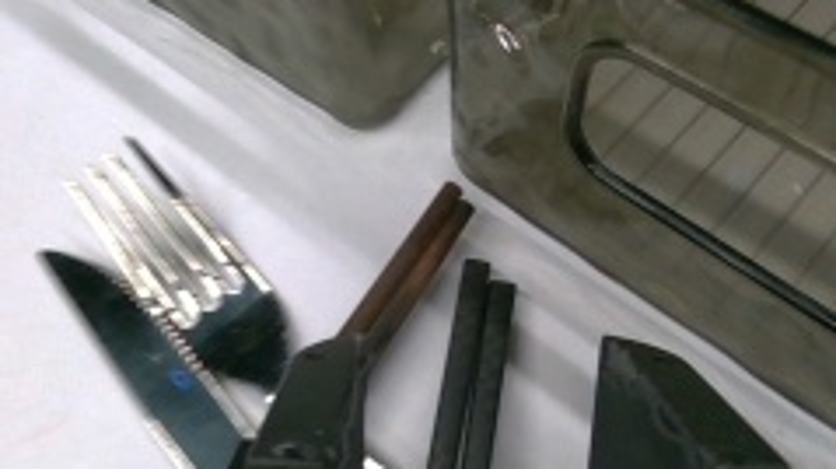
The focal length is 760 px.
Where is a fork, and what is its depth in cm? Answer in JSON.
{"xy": [197, 281], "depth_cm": 17.7}
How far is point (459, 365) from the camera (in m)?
0.16
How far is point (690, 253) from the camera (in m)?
0.14
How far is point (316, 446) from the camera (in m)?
0.07
